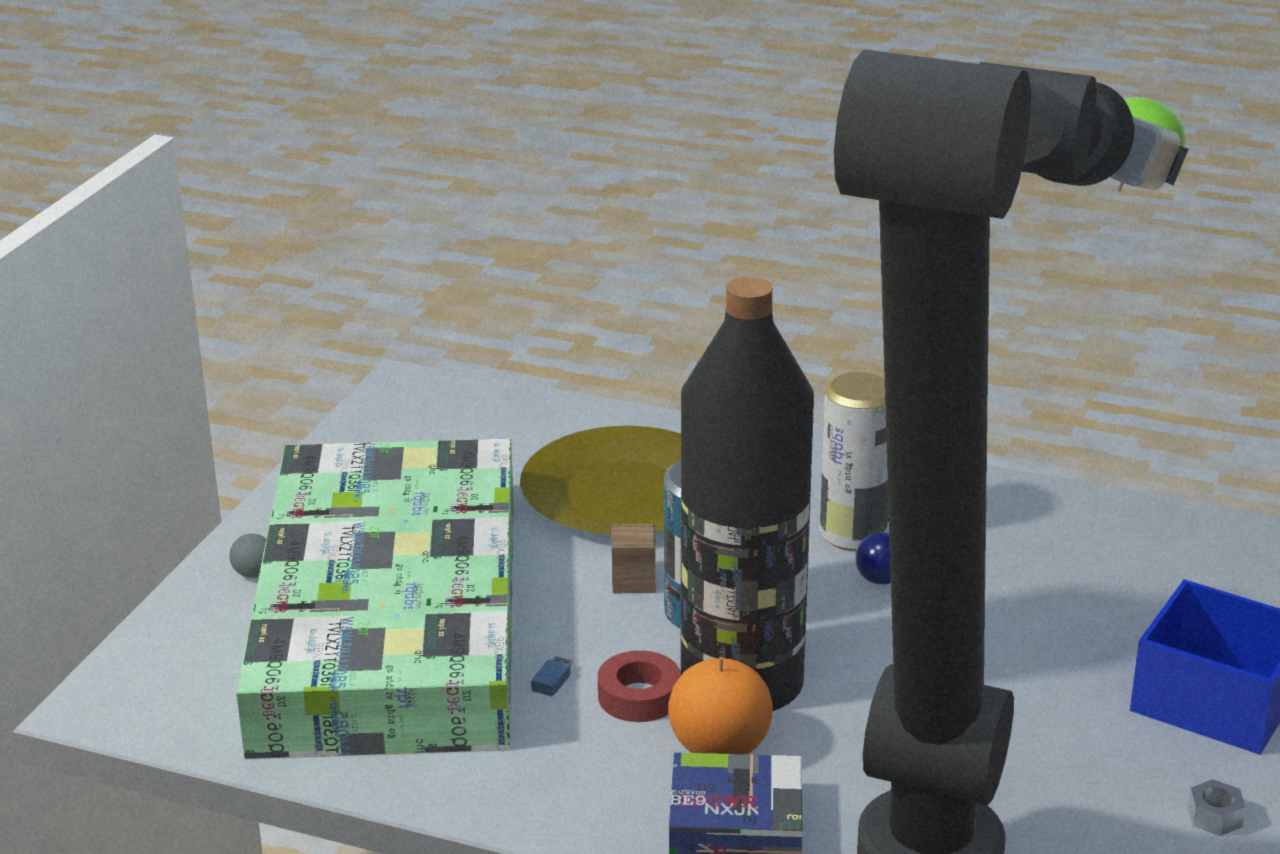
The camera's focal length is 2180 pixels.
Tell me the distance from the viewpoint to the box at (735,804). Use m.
1.39 m
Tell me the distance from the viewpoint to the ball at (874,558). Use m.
1.63 m
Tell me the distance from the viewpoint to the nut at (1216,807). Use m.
1.40 m
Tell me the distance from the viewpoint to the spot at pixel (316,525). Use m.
1.63 m
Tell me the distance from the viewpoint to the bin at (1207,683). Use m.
1.47 m
